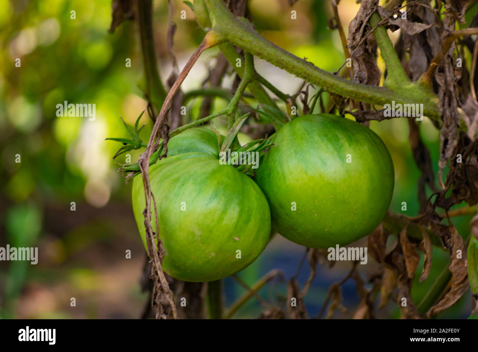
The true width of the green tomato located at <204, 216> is 7.8 cm.
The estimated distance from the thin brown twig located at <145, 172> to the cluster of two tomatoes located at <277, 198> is 8.4 cm.
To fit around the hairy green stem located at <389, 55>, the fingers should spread 0.8 cm.
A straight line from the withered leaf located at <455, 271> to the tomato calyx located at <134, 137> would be 21.0 cm long.
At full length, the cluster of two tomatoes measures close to 15.0 cm.
